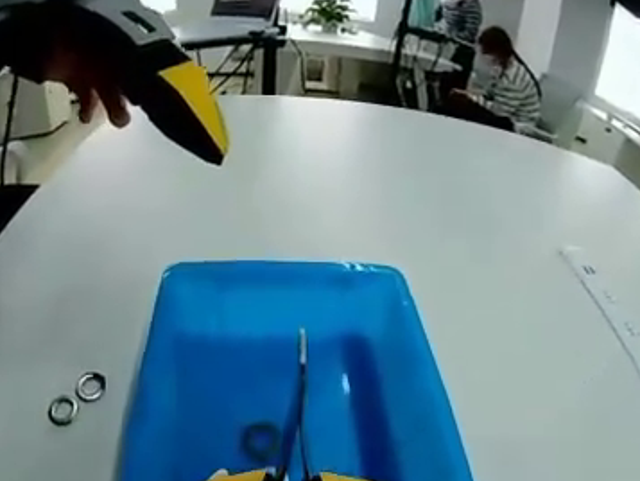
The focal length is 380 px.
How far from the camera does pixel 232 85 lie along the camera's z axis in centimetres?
336.3

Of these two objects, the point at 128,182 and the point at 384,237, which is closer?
the point at 384,237

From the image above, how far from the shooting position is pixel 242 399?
17.7cm

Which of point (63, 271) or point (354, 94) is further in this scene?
point (354, 94)

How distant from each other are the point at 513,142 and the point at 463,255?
19.90 inches

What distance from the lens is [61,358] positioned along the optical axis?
0.591 ft

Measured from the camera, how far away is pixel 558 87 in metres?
1.86

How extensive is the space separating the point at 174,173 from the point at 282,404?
290 millimetres

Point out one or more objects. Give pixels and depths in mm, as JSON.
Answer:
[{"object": "container", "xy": [375, 386], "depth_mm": 190}]

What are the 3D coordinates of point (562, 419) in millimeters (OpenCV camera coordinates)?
(158, 105, 187)

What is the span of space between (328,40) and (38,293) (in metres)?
2.18

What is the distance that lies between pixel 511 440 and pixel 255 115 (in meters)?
0.54

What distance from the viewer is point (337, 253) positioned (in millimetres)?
293

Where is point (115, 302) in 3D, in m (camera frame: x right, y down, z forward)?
(-0.135, 0.037, 0.223)

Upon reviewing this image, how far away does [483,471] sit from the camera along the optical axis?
0.16 metres

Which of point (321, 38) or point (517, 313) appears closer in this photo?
point (517, 313)

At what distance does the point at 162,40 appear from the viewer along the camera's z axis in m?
0.15

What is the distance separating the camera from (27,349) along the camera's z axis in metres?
0.18
